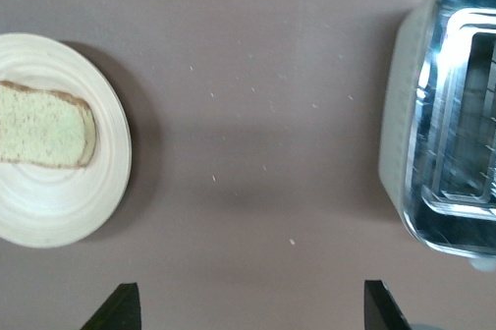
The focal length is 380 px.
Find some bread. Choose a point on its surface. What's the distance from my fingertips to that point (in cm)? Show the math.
Where the fingertips would meet: pixel (252, 288), depth ≈ 16.4 cm
Bread: pixel (46, 128), depth ≈ 53.2 cm
Ahead = object depth - fingertip depth = 53.2 - 16.4 = 36.8 cm
Right of the fingertips ≈ -31.5 cm
Down from the fingertips ≈ -9.0 cm
Total distance = √(ahead² + right² + down²) = √(36.8² + (-31.5)² + (-9.0)²) = 49.3 cm
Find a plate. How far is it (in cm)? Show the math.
Location: (33, 206)
Edge pixels: (46, 37), (46, 247)
Apparent span = 247 - 37 = 210 px
Actual span ≈ 30.4 cm
Distance = focal length × actual span / apparent span = 380 × 30.4 / 210 = 55.0 cm
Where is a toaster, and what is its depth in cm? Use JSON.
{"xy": [485, 150], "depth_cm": 32.5}
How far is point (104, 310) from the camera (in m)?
0.125
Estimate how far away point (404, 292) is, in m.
0.532
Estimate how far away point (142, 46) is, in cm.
52.4
